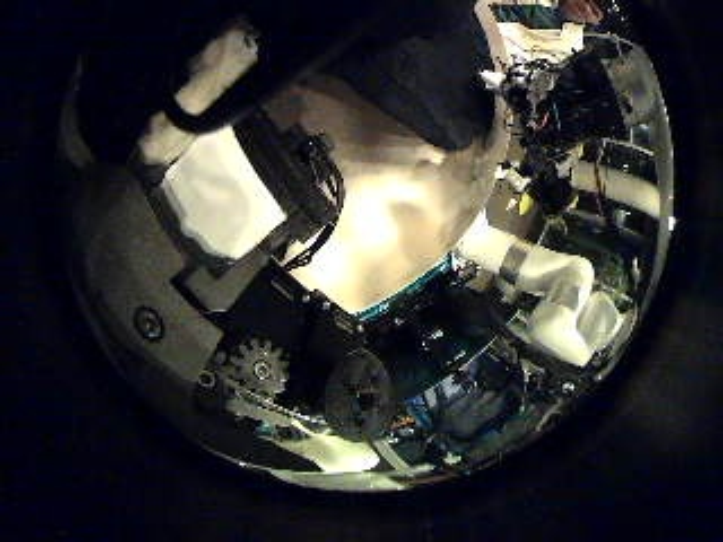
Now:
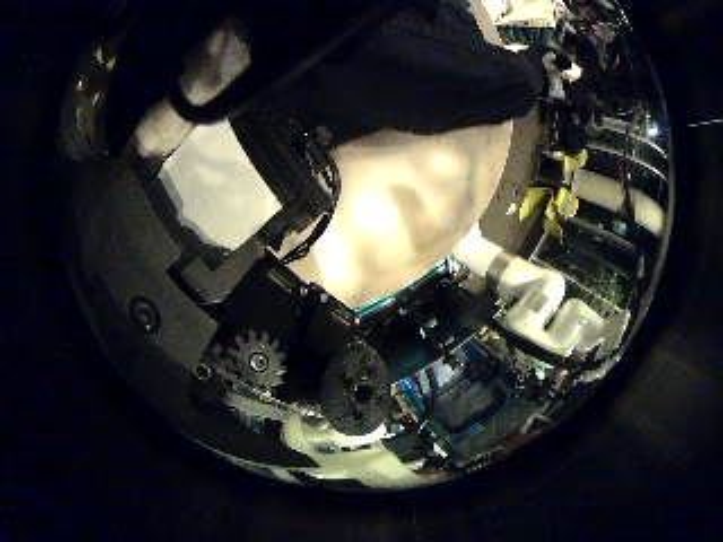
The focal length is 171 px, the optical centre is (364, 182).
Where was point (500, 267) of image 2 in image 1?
[518, 257]
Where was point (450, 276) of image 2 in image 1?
[455, 275]
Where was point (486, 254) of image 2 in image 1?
[499, 244]
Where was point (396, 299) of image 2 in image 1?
[391, 306]
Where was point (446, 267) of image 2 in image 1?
[449, 264]
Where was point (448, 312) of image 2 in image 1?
[455, 319]
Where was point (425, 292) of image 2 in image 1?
[427, 294]
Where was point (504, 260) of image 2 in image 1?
[522, 249]
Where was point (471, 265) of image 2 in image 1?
[480, 259]
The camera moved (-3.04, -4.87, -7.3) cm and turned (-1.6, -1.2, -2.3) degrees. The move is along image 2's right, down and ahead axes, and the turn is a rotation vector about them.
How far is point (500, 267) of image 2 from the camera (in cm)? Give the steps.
Match in image 1: (518, 257)
Lens distortion: too large to triangulate
Estimated depth ≈ 30.2 cm
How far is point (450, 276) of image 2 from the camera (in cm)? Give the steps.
Match in image 1: (455, 275)
Lens distortion: too large to triangulate
Estimated depth ≈ 45.5 cm
